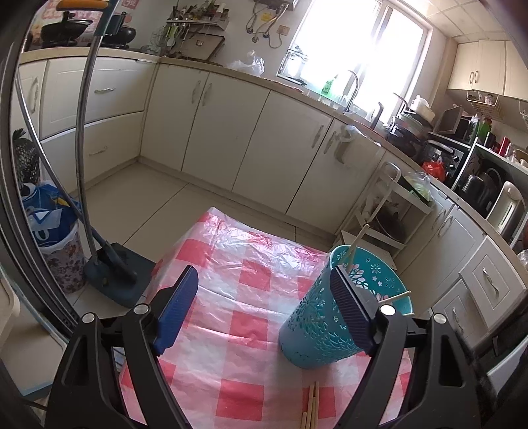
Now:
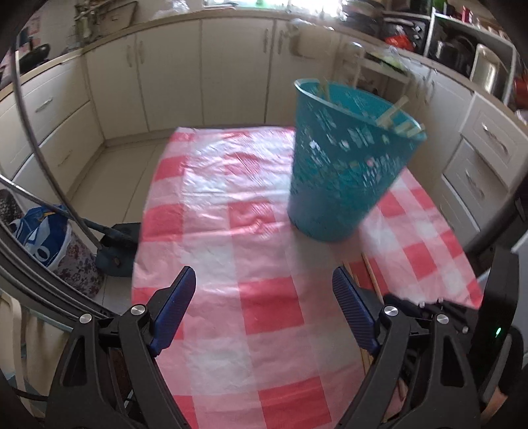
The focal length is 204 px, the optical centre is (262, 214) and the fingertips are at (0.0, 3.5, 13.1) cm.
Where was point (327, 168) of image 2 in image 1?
[323, 332]
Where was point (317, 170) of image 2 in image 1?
[315, 328]
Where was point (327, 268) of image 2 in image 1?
[293, 387]
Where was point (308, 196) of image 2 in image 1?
[300, 337]
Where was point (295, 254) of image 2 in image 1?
[272, 371]
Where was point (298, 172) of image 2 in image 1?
[300, 320]
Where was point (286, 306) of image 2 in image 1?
[252, 405]
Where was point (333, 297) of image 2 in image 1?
[290, 408]
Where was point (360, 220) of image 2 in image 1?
[334, 361]
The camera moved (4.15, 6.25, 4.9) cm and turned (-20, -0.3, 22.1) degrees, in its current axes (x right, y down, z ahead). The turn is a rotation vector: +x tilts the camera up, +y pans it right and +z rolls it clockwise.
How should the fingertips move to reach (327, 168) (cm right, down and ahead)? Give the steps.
Same point in image 1: (323, 332)
Lens distortion: too large to triangulate
Depth: about 16.3 cm
Right of the camera: about 5.5 cm
Down from the camera: about -3.9 cm
From the fingertips = (right, down, depth) - fingertips = (5.5, -3.9, 16.3) - (0.0, 3.5, 13.1) = (5.5, -7.4, 3.2) cm
If I closed now, would that point be between the fingertips? no
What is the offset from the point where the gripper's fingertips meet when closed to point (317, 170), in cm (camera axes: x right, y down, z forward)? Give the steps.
Same point in image 1: (315, 328)
Lens distortion: too large to triangulate
Depth: about 17.3 cm
Right of the camera: about 4.8 cm
Down from the camera: about -3.9 cm
From the fingertips = (right, down, depth) - fingertips = (4.8, -3.9, 17.3) - (0.0, 3.5, 13.1) = (4.8, -7.4, 4.2) cm
If I closed now, would that point be between the fingertips? no
